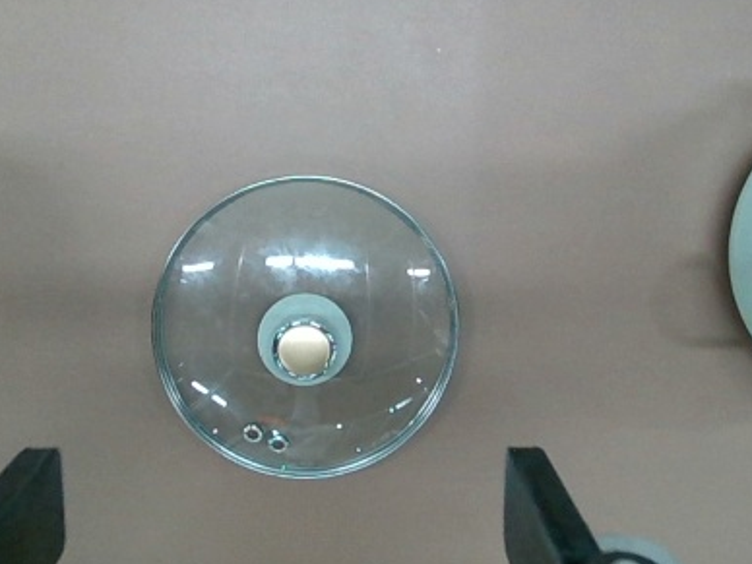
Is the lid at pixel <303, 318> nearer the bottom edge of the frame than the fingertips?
no
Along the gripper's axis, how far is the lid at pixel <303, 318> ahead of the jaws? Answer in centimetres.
37.7
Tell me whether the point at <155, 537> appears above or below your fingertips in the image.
below
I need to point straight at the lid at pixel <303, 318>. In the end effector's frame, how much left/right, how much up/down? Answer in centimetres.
1.2 left, 7.1 down
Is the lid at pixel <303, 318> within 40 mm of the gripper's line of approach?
no
